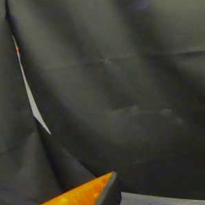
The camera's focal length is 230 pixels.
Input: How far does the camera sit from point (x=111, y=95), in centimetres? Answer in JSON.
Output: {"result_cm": 67.1}
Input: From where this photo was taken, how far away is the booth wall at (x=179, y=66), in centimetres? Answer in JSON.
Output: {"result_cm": 58.3}
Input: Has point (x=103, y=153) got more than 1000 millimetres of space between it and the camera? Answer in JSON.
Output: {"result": false}
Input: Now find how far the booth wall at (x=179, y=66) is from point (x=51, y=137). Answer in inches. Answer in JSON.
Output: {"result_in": 19.3}
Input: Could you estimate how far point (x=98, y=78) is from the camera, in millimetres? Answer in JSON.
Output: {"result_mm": 653}
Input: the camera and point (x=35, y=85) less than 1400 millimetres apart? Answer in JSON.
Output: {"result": true}
